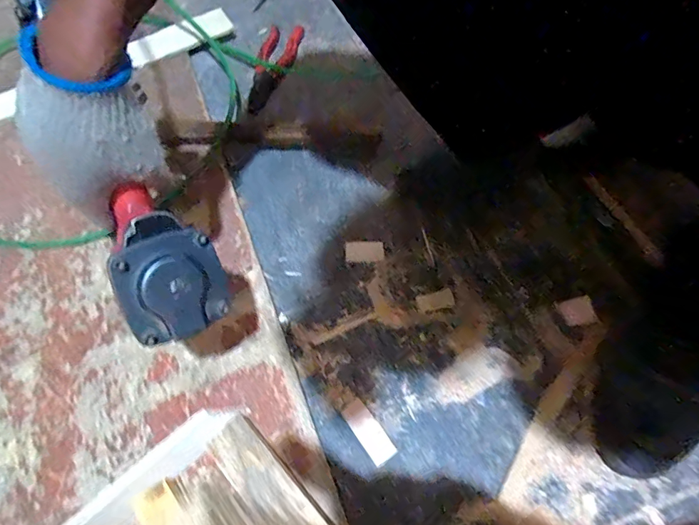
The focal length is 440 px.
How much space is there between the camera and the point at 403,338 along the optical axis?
1.573ft

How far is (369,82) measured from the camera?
0.671 meters

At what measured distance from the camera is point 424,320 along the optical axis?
0.488 meters

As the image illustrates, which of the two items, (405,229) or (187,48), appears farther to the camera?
(187,48)

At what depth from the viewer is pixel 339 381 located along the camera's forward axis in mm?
461

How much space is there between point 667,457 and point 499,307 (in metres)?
0.194

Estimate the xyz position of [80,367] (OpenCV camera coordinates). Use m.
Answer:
(-0.290, 0.113, 0.473)

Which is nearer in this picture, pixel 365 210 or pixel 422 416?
pixel 422 416

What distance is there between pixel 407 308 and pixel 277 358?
153 mm

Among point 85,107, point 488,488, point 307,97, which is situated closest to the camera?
point 85,107

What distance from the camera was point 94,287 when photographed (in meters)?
0.518

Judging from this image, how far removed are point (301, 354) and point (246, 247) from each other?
0.489 feet

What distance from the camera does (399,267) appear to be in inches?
20.32

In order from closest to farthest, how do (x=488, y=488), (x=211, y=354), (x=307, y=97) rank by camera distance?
1. (x=488, y=488)
2. (x=211, y=354)
3. (x=307, y=97)

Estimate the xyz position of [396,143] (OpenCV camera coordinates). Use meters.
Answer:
(0.063, -0.161, 0.596)

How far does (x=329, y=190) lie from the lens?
58.3 centimetres

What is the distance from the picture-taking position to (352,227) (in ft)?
1.811

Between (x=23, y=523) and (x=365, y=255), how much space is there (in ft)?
1.388

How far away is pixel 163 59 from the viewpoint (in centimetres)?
68.4

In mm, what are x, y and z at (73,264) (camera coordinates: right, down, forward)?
(-336, 2, 536)

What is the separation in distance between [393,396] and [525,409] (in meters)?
0.130

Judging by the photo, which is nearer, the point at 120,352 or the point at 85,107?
the point at 85,107

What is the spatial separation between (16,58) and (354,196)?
70.2 centimetres
